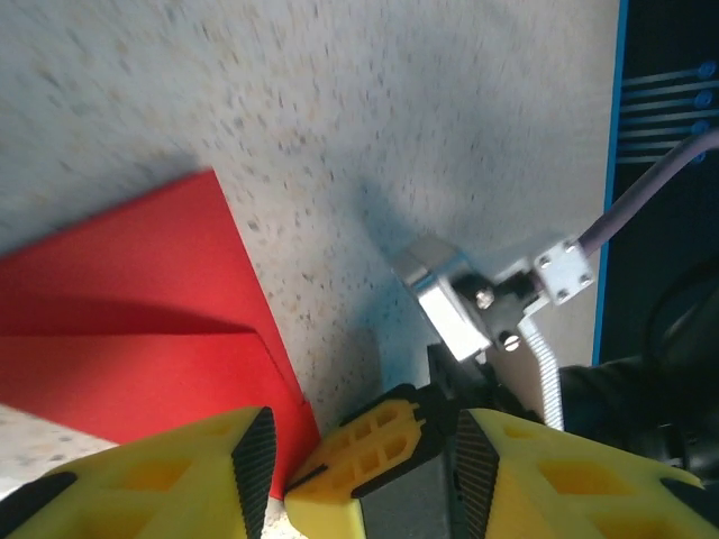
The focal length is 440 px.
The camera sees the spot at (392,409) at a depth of 189 mm.
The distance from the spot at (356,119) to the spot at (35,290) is 137 mm.
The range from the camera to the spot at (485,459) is 74 mm.
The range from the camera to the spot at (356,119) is 193 mm.
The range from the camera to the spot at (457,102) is 260 mm.
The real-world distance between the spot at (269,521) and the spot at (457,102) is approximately 238 mm.
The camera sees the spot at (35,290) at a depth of 105 mm.
